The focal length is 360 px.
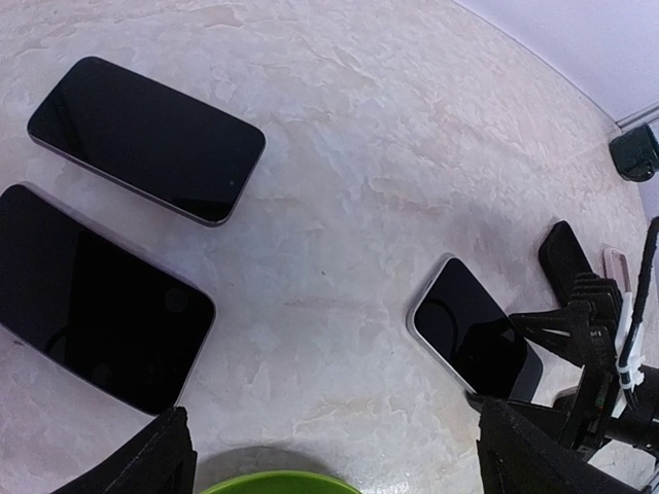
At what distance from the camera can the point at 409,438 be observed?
0.217 metres

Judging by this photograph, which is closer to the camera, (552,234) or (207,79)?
(207,79)

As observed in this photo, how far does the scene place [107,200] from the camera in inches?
7.02

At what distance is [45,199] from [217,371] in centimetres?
14.0

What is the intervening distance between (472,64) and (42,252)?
1.418 ft

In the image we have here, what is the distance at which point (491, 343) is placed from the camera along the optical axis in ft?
0.861

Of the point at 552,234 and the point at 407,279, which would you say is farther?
the point at 552,234

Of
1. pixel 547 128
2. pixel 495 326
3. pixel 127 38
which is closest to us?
pixel 127 38

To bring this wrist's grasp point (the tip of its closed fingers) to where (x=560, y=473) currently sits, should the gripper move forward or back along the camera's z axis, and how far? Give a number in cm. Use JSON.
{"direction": "back", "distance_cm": 4.0}

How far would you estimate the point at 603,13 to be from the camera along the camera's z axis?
368mm

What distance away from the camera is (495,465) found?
8.1 cm

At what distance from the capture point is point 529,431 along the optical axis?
0.071 metres

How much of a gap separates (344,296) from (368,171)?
0.092 meters

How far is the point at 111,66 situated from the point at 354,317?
0.230 metres

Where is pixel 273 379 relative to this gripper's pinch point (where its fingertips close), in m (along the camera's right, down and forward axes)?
(-0.033, 0.023, 0.100)

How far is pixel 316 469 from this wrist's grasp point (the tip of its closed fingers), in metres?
0.125

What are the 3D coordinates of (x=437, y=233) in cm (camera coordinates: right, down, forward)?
(8.1, -1.1, 26.8)

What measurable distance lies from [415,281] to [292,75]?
175 millimetres

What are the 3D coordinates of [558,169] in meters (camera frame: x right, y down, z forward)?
(0.283, -0.097, 0.384)

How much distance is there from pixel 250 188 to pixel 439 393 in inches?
7.39

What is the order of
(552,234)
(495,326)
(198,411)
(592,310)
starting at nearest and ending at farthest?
(592,310) → (198,411) → (495,326) → (552,234)

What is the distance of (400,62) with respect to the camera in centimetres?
30.4

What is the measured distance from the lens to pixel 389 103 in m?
0.283

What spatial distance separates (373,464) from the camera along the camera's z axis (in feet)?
0.665

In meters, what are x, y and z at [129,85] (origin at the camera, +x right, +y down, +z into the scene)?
(-0.128, -0.103, 0.192)

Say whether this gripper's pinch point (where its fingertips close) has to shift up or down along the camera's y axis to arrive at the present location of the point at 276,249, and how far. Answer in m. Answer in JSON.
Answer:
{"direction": "up", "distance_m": 0.049}

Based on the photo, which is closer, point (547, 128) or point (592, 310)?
point (592, 310)
